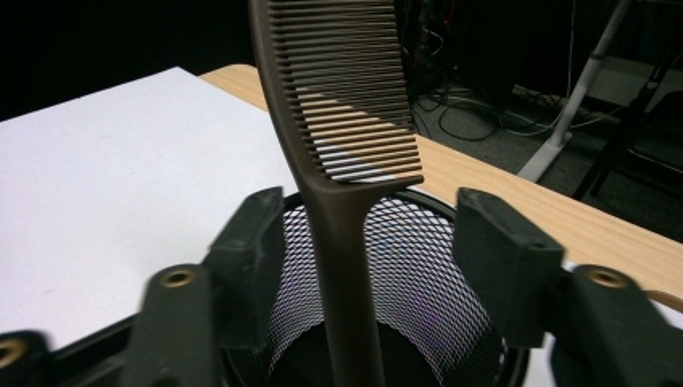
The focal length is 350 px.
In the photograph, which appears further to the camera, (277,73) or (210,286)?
(277,73)

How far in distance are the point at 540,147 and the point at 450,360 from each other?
1.575 m

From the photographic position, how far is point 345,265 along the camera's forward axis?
0.087 meters

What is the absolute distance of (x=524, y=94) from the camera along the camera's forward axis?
1.716 metres

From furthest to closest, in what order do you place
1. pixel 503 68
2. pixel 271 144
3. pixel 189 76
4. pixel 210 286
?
pixel 503 68, pixel 189 76, pixel 271 144, pixel 210 286

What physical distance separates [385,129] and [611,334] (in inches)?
2.53

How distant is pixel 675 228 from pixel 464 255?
146.4cm

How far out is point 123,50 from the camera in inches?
38.93

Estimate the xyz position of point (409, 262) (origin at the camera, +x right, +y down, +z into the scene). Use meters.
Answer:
(0.029, 0.029, 0.146)

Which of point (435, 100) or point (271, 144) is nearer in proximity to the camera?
point (271, 144)

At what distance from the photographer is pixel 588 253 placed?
0.835 feet

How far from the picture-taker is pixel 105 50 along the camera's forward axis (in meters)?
0.955

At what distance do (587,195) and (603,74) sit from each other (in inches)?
16.43

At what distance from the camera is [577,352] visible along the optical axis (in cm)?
6.0

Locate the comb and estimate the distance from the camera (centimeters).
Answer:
(342, 200), 8.5 centimeters

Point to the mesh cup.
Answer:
[419,266]

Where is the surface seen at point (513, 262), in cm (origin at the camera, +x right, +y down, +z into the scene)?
(3.4, 1.4, 7.0)

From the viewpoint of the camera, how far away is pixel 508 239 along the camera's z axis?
0.071 m

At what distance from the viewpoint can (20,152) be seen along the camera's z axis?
313 millimetres
